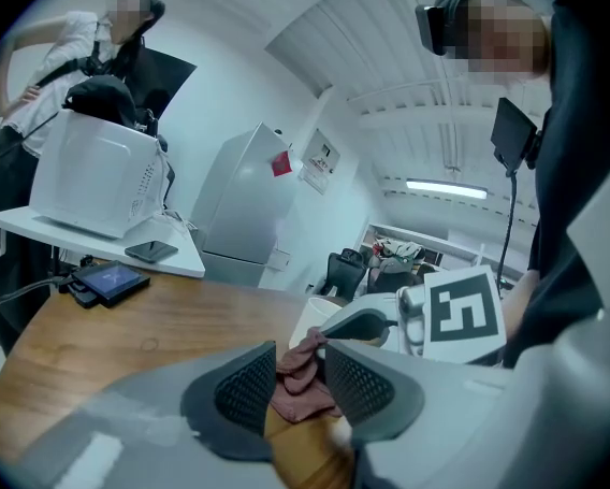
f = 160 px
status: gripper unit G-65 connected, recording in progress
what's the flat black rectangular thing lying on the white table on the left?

it looks like a smartphone.

Estimate the camera's range to the spot at column 406, row 224. (Unit: centimetres) Digits only.

313.7

Compare the spot at column 188, row 152 with the point seen at column 296, row 383: which one is closer to the camera?

point seen at column 296, row 383

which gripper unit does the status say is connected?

unit G-65

Please determine how far apart the spot at column 339, row 285 and the point seen at column 296, row 383 are. (Unit: centimetres) Digits only.

173.0

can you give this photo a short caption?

a gripper reaches toward a crumpled cloth on a wooden table while two people stand nearby.

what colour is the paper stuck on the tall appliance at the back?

it's red.

